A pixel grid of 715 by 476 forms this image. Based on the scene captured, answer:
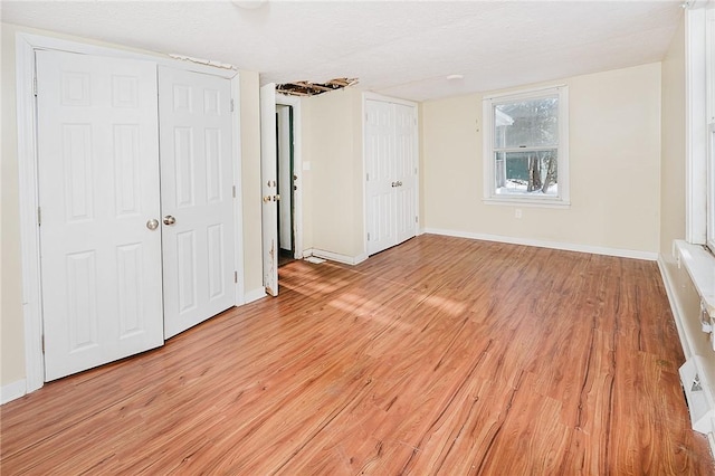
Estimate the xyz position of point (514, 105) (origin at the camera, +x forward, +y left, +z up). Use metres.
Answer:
(5.47, -2.23, 1.88)

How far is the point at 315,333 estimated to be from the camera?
2.88 m

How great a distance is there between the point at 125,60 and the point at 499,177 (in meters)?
4.92

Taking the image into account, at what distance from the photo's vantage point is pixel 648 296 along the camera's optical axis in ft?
11.2

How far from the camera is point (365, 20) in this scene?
8.04ft

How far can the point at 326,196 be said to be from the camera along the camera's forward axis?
522 centimetres

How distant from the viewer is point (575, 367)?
231 cm

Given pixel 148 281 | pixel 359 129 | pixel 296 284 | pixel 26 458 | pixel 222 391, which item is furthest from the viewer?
pixel 359 129

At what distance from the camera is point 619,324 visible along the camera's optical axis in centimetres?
287

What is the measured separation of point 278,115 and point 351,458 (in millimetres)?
4629

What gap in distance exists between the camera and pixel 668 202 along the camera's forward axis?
12.0 feet

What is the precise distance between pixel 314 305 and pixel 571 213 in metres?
3.74

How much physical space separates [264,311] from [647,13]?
3591 millimetres

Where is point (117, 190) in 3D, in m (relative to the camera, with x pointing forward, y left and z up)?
(2.47, 1.54, 0.31)

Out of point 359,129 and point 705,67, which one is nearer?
point 705,67

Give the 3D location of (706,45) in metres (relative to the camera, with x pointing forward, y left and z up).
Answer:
(2.27, -2.06, 1.14)

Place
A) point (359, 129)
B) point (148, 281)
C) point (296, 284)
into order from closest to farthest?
point (148, 281)
point (296, 284)
point (359, 129)

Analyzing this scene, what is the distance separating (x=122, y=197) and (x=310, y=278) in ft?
7.22

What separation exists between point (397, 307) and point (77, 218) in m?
2.39

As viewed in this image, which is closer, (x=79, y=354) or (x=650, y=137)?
(x=79, y=354)

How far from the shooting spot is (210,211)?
10.2 ft

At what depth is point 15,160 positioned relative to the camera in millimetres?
2111

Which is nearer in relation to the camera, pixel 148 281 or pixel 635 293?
pixel 148 281
